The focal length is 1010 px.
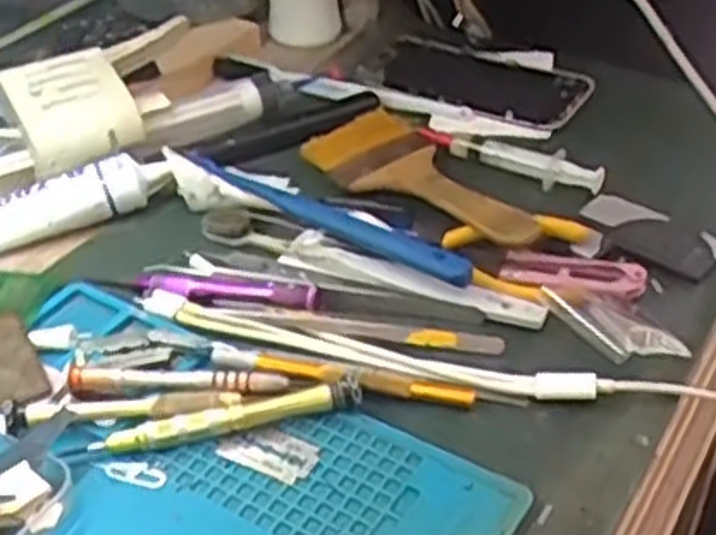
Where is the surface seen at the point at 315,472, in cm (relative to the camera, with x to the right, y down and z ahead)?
(-1.7, 8.2, 40.0)

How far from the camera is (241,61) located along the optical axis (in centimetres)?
67.3

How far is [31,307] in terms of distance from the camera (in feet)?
1.573

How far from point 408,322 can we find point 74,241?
0.185 metres

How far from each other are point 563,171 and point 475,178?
55 millimetres

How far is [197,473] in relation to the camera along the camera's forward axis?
402mm

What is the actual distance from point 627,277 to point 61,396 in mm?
265

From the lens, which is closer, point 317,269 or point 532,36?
point 317,269

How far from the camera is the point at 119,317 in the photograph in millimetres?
474

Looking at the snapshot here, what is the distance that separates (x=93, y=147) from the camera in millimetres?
540

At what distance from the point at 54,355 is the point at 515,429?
8.10 inches

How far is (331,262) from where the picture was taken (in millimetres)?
500

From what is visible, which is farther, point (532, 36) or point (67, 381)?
point (532, 36)

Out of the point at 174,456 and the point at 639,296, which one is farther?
the point at 639,296

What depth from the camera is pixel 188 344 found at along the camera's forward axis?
45.4 centimetres

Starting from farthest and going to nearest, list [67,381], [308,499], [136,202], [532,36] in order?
[532,36] → [136,202] → [67,381] → [308,499]

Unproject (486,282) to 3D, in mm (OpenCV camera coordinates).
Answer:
(61, 7, 479)

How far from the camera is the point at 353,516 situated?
0.383 metres

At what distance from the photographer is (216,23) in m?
0.695

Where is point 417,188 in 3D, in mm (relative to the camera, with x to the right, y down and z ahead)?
(32, -42, 540)

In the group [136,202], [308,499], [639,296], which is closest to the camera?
[308,499]

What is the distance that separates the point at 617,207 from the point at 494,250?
0.280 feet

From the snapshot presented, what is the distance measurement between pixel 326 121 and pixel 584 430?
0.269 meters
